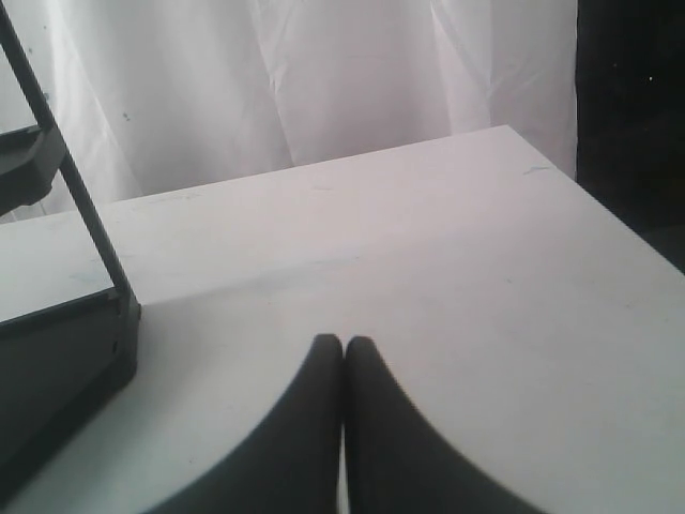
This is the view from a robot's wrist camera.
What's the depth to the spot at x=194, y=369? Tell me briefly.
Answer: I'd say 39.3 cm.
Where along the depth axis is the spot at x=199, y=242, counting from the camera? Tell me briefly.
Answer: I'd estimate 55.2 cm.
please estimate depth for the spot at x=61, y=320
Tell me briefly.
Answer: About 44.6 cm.
